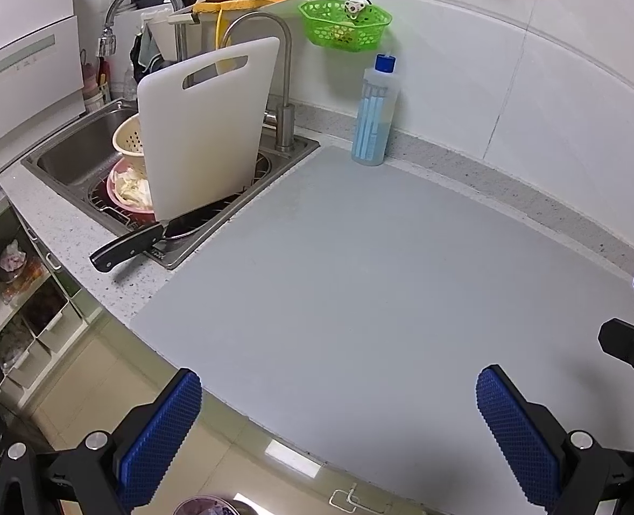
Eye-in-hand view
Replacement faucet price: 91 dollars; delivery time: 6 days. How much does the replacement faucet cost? The replacement faucet costs 91 dollars.
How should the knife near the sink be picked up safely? Grip it by its black handle and keep clear of the blade.
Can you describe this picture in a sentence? A robot gripper with two blue-padded fingers faces a kitchen counter with a large clear work surface, beside a metal sink holding kitchenware.
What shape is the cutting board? Rectangular with rounded corners
The grey mat located at column 379, row 274 or the sink located at column 83, row 155: which one is nearer the camera? Answer in JSON. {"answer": "grey mat"}
